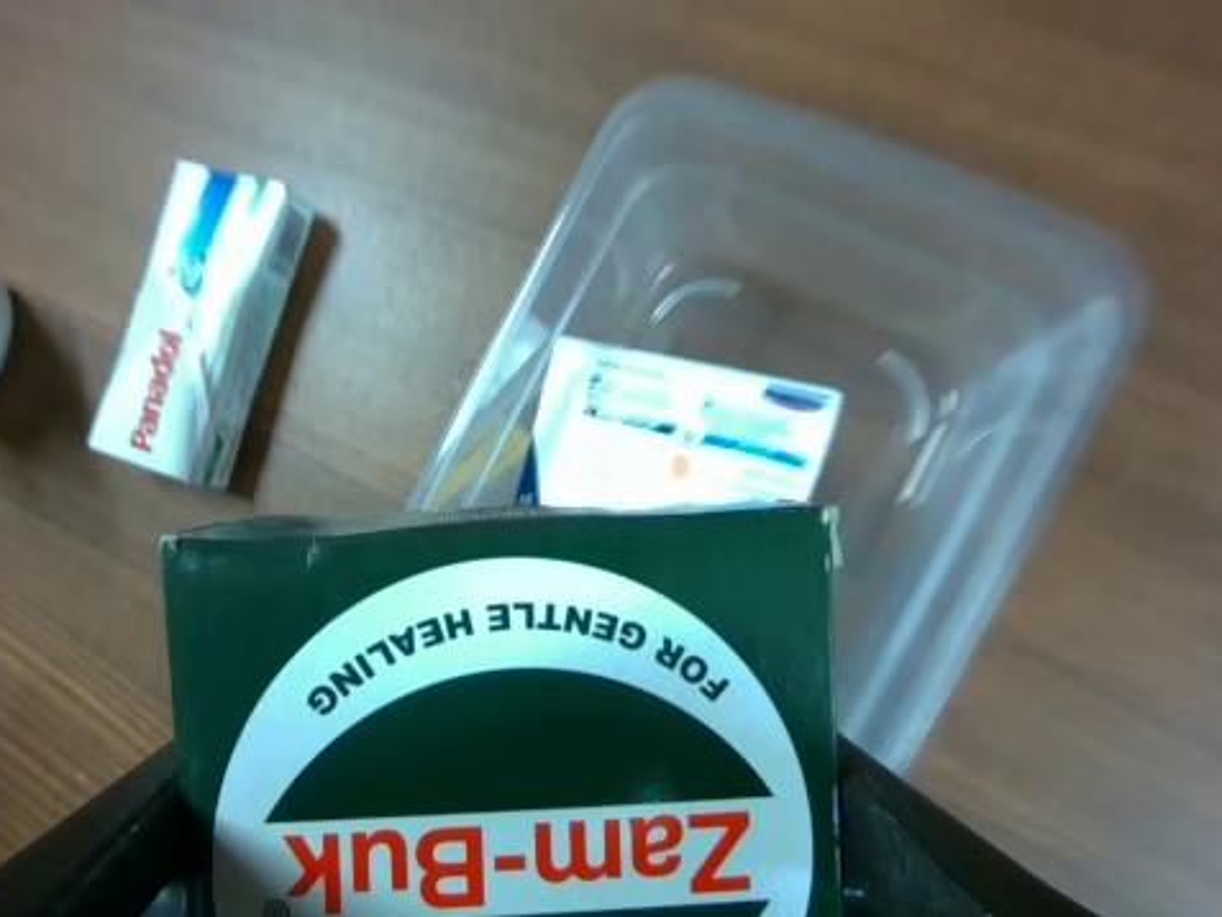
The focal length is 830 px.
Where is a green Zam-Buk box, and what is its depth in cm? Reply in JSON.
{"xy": [508, 726], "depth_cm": 7.8}
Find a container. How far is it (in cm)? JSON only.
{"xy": [777, 247], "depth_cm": 29.9}
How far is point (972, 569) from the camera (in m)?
0.275
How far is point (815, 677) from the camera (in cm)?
8.0
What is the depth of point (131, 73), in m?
0.370
